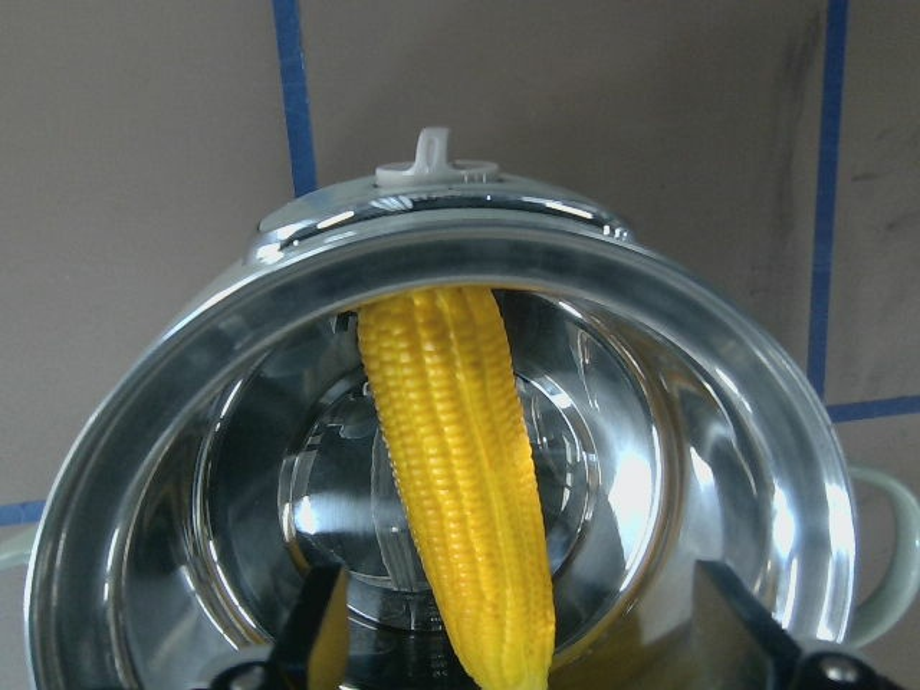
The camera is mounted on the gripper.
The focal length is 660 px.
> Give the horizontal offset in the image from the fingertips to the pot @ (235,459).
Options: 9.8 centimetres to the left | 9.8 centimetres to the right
9.8 centimetres to the left
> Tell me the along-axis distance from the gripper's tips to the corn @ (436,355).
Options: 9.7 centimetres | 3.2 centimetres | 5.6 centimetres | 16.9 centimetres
5.6 centimetres
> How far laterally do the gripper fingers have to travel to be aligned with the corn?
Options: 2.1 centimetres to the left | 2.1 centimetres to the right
2.1 centimetres to the left
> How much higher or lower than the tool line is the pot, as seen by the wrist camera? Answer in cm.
0.6 centimetres up
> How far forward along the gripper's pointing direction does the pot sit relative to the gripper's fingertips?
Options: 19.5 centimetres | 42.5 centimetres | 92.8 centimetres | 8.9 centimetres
8.9 centimetres
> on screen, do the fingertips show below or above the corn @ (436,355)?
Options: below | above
below
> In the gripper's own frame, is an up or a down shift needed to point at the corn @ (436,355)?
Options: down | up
up
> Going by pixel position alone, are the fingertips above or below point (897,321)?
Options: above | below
below
